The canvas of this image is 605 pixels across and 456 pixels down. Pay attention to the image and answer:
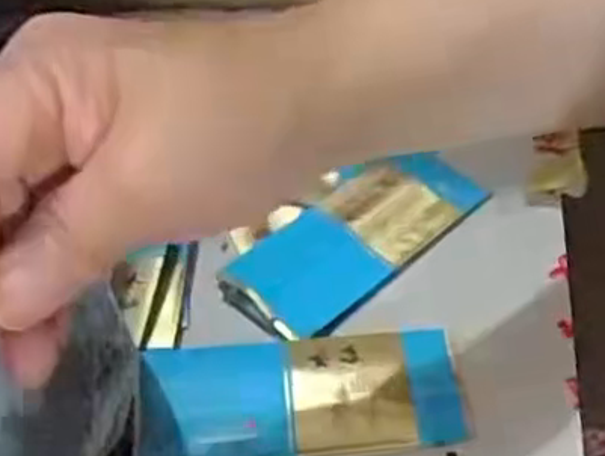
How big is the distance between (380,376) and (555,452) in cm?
7.4

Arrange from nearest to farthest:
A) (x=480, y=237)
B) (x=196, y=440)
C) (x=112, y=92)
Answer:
(x=112, y=92)
(x=196, y=440)
(x=480, y=237)

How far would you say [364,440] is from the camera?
0.382m

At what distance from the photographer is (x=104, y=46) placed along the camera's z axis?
24.2 centimetres

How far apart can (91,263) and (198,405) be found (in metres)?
0.157

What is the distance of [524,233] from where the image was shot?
46.8 cm

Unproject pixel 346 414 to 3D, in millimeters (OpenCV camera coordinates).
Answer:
(17, 72, 387)

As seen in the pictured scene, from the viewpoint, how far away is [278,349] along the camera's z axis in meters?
0.410

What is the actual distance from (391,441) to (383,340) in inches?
1.84

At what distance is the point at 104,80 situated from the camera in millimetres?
241

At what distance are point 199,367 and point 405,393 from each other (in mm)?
83

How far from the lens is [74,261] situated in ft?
0.814

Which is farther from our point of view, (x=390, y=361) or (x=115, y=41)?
(x=390, y=361)

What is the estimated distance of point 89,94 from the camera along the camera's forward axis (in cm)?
24.1

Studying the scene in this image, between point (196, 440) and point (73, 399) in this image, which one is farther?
point (196, 440)

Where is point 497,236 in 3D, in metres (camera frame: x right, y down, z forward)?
(0.092, 0.004, 0.468)

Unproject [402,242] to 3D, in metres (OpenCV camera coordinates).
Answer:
(0.046, 0.007, 0.457)

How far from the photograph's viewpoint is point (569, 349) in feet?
1.336

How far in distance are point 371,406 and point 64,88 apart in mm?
198

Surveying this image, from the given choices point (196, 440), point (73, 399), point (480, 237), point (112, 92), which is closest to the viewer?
point (112, 92)

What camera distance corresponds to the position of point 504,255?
463 millimetres

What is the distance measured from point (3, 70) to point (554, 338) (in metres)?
0.260

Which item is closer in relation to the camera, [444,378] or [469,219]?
[444,378]
